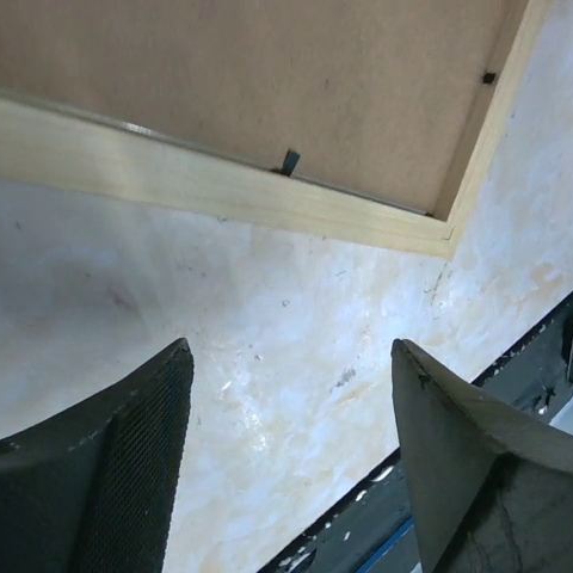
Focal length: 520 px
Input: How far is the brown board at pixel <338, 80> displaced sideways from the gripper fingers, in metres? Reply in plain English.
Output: The arm's lateral step to align the jaws with the brown board at pixel <338, 80> is 0.014 m right.
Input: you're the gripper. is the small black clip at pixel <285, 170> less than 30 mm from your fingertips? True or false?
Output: False
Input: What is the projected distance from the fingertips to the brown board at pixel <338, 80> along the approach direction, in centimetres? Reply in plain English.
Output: The axial distance from the jaws to the brown board at pixel <338, 80> is 7.0 cm.
